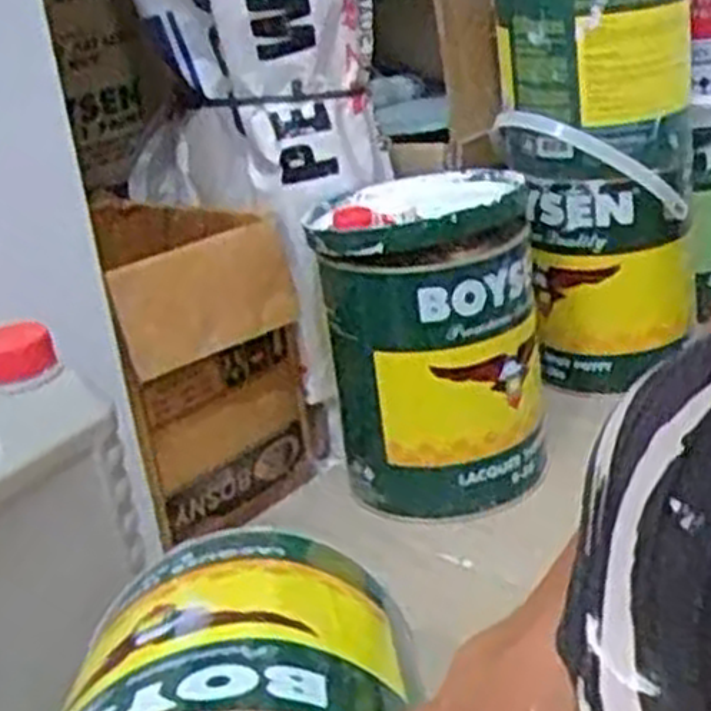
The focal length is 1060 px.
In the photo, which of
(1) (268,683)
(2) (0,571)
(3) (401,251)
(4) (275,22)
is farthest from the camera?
(4) (275,22)

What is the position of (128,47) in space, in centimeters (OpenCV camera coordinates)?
(-22.9, -30.9, 106.3)

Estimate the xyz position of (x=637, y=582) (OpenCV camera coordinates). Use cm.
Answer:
(5.5, 4.4, 21.0)

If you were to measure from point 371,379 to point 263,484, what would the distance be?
0.16 m

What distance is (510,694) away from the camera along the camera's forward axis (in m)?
0.30

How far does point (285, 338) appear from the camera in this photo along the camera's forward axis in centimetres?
89.6

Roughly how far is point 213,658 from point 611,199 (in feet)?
2.01

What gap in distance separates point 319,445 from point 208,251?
0.21 m

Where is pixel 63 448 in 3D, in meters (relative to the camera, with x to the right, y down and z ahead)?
(-0.153, 0.048, 0.584)

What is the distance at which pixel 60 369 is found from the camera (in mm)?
622

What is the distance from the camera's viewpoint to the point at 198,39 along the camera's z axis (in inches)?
35.52

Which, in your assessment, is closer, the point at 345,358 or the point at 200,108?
the point at 345,358

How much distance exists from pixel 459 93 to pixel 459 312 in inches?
11.19

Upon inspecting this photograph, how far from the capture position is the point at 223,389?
853 mm

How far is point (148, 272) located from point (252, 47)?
213mm

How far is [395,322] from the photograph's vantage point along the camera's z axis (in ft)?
2.55

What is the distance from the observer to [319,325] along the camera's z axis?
36.30 inches

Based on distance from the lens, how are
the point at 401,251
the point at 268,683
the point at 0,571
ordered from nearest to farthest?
1. the point at 268,683
2. the point at 0,571
3. the point at 401,251

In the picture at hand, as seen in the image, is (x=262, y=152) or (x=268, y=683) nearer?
(x=268, y=683)

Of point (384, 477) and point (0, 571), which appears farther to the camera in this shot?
point (384, 477)

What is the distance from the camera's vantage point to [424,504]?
83.0cm

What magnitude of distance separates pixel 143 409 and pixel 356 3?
400 mm

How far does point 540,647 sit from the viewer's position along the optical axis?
30.3cm
